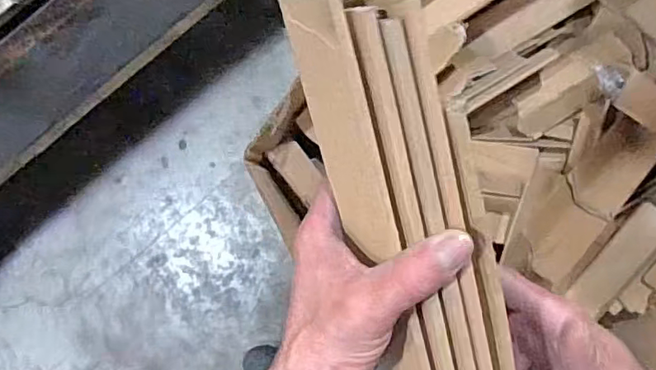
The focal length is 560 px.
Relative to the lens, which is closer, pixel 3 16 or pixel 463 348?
pixel 463 348

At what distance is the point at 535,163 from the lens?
2.624ft

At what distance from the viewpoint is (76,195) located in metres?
1.44

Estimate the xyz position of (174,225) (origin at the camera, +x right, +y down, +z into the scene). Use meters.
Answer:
(-0.385, 0.102, 1.427)

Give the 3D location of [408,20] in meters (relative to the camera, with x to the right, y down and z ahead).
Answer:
(0.032, -0.066, 0.221)

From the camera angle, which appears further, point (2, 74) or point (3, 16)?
point (2, 74)

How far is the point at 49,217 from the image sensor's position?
1.46 metres

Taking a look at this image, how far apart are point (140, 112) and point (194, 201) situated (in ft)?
0.83

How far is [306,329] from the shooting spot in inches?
10.68

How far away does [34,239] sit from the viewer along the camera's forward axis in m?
1.47

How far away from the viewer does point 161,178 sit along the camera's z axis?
1435mm

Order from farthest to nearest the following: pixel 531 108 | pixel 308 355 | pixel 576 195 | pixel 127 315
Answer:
pixel 127 315 > pixel 531 108 > pixel 576 195 > pixel 308 355

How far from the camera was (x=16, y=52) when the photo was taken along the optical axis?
922 millimetres

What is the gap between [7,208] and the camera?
4.710ft

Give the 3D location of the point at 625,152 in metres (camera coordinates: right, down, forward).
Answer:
(0.387, -0.042, 0.705)

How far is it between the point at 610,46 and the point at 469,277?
663 millimetres

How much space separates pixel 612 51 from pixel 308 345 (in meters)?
0.71

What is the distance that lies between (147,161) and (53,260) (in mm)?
356

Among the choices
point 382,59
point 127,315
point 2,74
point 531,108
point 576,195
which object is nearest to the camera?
point 382,59

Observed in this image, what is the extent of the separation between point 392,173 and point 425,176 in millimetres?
15

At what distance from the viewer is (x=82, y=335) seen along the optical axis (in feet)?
4.78

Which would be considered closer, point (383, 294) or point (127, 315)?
point (383, 294)

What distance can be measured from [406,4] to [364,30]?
0.065 ft
